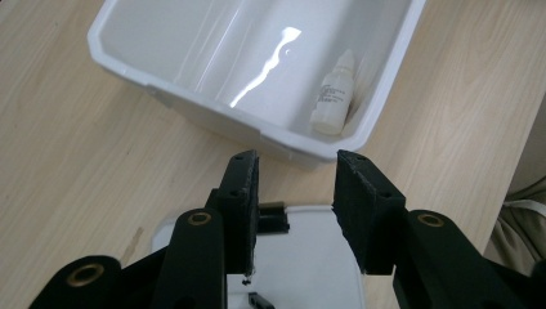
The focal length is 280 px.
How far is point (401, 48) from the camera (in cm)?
15.4
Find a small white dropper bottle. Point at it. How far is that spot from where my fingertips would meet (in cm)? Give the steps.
Where the fingertips would meet: pixel (296, 173), depth ≈ 11.4 cm
Small white dropper bottle: pixel (329, 115), depth ≈ 26.3 cm
Forward = object depth − fingertip depth = 26.3 − 11.4 = 14.9 cm
Right of the fingertips ≈ 4.3 cm
Down from the fingertips ≈ -4.5 cm
Total distance = √(forward² + right² + down²) = √(14.9² + 4.3² + (-4.5)²) = 16.1 cm
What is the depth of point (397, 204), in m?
0.073
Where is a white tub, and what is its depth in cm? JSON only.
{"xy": [232, 59], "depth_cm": 30.1}
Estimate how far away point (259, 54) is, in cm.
30.0
